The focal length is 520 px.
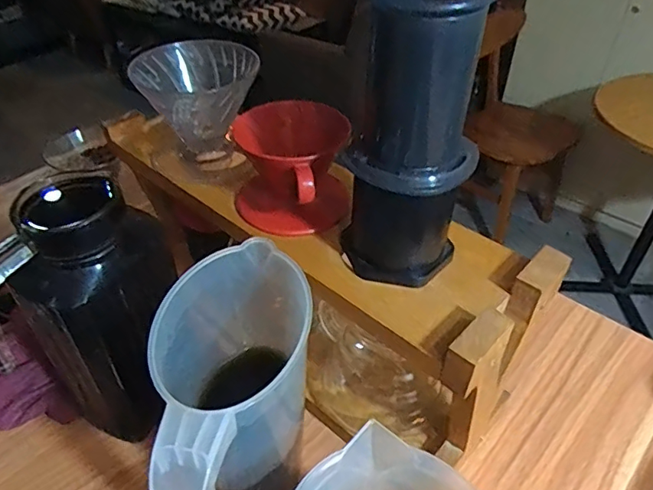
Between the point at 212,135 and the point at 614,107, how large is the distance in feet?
5.089

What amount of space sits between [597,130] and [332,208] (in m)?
2.145

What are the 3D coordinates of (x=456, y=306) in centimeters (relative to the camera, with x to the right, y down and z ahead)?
(8.9, 4.3, 36.5)

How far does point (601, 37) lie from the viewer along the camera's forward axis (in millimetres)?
2040

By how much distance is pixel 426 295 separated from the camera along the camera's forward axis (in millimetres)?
377

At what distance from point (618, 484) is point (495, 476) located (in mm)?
105

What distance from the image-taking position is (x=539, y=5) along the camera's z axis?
212.9 cm

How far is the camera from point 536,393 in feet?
1.771

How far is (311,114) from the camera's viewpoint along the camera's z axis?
1.453 feet

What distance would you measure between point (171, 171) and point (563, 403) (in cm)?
46.0

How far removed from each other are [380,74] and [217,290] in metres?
0.196

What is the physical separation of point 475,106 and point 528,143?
0.968 ft

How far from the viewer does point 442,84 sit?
0.989 ft

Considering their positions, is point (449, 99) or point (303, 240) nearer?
point (449, 99)

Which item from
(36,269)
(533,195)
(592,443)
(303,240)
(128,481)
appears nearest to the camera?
(36,269)

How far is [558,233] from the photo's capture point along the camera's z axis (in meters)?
2.414

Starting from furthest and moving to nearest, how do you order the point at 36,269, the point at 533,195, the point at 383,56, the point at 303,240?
the point at 533,195, the point at 303,240, the point at 36,269, the point at 383,56

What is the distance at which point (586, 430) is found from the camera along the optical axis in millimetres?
512

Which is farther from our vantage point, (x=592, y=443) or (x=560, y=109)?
(x=560, y=109)

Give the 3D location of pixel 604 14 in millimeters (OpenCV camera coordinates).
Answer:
(1026, -854, 1996)

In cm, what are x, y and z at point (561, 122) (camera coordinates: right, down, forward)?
(99.5, -52.0, 227.7)

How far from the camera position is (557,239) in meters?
2.416

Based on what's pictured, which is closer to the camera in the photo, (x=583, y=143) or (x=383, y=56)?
(x=383, y=56)
